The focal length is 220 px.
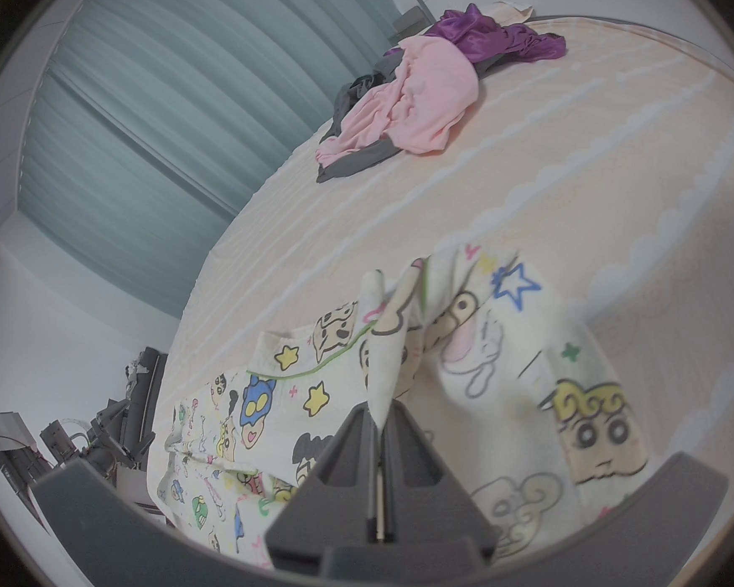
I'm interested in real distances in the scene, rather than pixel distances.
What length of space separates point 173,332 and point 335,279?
2729 millimetres

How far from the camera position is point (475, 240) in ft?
0.41

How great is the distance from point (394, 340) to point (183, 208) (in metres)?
1.93

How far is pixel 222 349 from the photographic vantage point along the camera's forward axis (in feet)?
1.00

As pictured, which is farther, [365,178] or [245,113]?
[245,113]

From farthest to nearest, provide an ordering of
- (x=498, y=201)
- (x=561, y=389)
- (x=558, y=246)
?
(x=498, y=201), (x=558, y=246), (x=561, y=389)

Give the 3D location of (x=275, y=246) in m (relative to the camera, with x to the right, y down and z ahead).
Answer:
(-0.157, -0.080, 0.351)

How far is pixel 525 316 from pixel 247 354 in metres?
0.28

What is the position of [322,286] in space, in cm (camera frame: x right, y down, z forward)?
(-4.2, -0.7, 20.3)

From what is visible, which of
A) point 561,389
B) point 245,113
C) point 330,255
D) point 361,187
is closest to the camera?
point 561,389

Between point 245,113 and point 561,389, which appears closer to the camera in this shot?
point 561,389

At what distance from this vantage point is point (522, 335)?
0.281 ft

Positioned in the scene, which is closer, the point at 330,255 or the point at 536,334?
the point at 536,334

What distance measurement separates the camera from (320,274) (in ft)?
0.70

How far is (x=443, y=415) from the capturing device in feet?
0.30

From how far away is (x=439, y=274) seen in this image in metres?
0.10

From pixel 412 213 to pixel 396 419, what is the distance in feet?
0.50

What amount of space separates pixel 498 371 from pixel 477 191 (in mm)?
125

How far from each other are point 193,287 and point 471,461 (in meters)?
2.43

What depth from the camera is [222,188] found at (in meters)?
1.27

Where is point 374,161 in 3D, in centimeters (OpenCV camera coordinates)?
(1.0, -17.5, 26.2)

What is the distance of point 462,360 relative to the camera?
0.10 m

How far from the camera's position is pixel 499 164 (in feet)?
0.45
